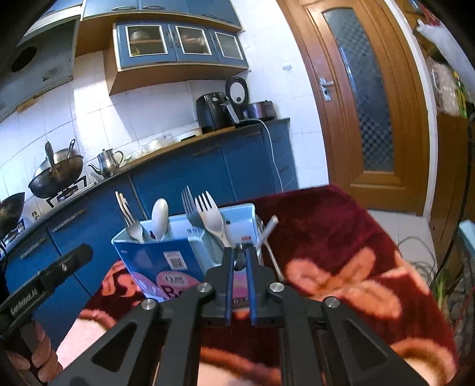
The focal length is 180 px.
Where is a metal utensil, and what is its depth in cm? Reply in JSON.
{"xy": [213, 221], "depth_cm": 21.8}
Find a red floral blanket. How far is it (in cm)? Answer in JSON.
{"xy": [329, 247], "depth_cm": 25.2}
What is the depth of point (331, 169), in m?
1.271
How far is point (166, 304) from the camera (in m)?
0.069
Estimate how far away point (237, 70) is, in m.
1.241
